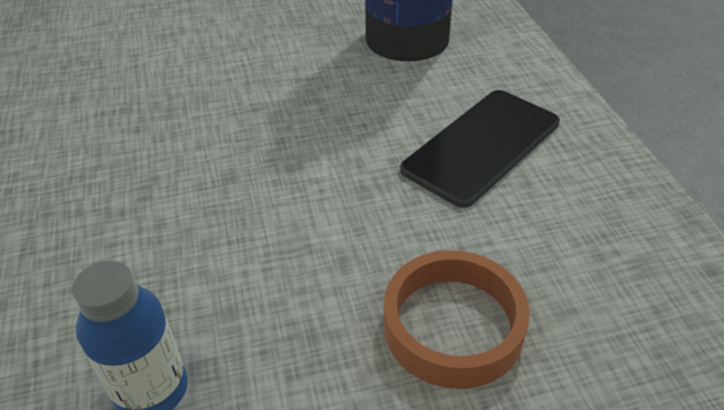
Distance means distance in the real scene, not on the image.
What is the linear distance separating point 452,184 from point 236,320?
0.655 ft

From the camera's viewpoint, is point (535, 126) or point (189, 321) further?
point (535, 126)

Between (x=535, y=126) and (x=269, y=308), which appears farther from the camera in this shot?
(x=535, y=126)

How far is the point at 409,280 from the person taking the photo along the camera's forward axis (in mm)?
452

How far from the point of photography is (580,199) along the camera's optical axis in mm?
529

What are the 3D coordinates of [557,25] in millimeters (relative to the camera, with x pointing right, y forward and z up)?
(615, 2110, 566)

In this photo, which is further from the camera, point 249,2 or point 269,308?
point 249,2

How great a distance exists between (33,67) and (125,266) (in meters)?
0.42

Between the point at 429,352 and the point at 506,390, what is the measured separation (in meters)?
0.06

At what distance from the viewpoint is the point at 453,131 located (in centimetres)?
57.9

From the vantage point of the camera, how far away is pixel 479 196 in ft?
1.73

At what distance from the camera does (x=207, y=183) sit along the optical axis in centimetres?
55.0

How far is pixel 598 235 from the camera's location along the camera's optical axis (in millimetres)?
501

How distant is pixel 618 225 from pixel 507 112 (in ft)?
0.48

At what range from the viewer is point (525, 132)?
22.68 inches

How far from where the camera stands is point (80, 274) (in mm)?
350

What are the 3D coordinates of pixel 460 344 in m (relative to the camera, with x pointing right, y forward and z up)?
(0.064, 0.436, -0.091)

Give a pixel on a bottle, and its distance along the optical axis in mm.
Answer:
(128, 339), 352 mm
